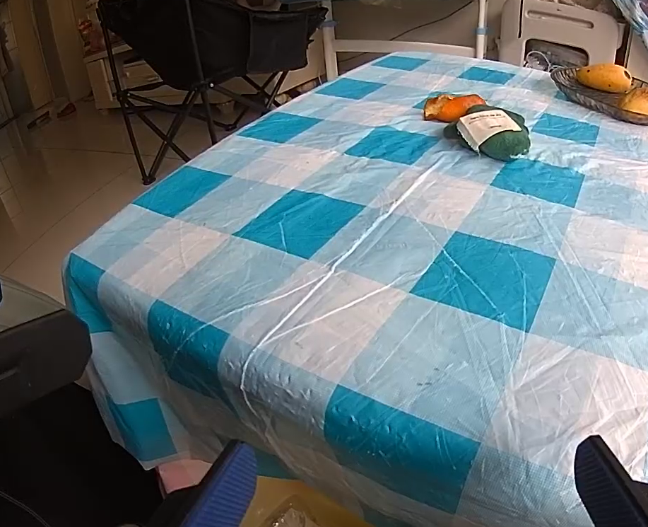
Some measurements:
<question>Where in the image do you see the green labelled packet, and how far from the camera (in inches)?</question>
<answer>(490, 131), 10.7 inches</answer>
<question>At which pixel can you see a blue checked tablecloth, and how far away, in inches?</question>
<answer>(487, 278), 7.4 inches</answer>
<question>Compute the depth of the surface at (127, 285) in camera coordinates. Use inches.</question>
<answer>8.8 inches</answer>
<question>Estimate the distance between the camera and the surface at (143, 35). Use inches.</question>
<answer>40.3 inches</answer>
